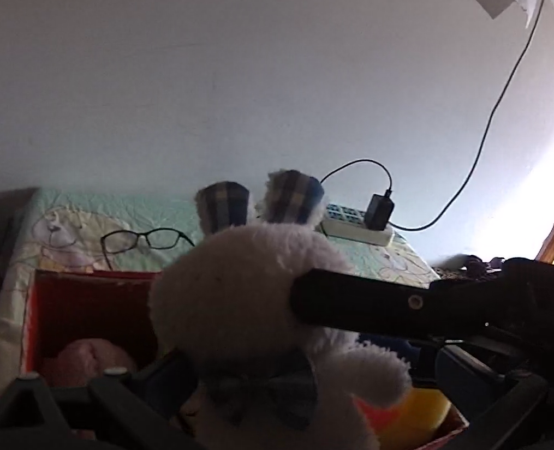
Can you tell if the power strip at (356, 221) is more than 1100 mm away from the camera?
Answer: no
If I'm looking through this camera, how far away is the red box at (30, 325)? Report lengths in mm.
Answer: 227 mm
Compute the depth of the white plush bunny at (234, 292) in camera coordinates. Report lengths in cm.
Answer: 12.4 cm
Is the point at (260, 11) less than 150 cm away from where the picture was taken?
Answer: yes
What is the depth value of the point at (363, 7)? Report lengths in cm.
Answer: 66.9 cm
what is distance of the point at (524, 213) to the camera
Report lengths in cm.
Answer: 120.3 cm
